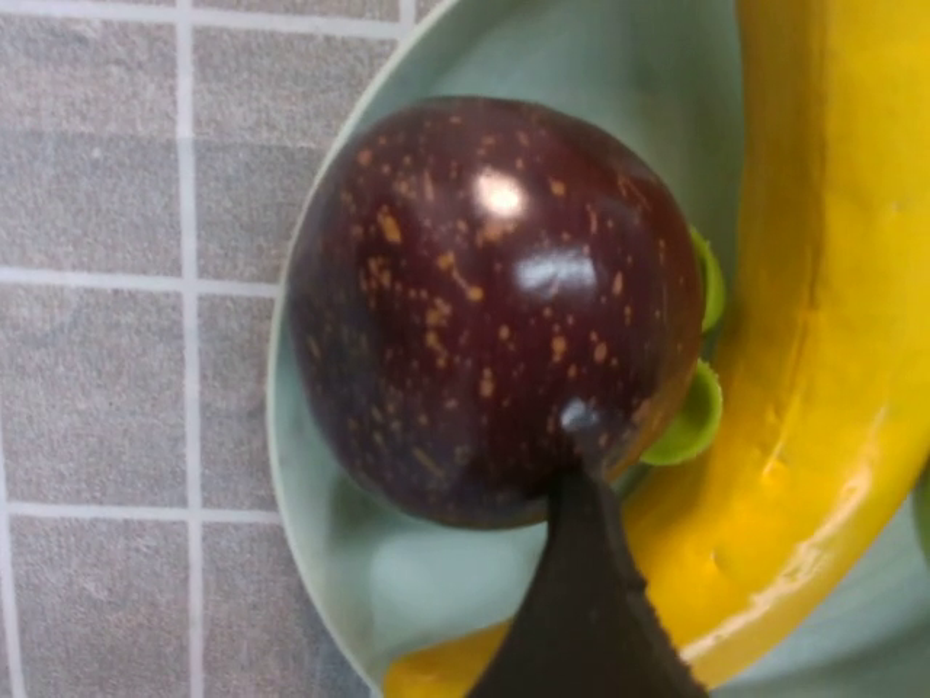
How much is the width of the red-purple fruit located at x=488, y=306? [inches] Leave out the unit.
2.4
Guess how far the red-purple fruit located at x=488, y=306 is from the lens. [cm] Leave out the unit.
11.3
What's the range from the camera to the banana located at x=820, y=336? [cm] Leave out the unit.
13.4
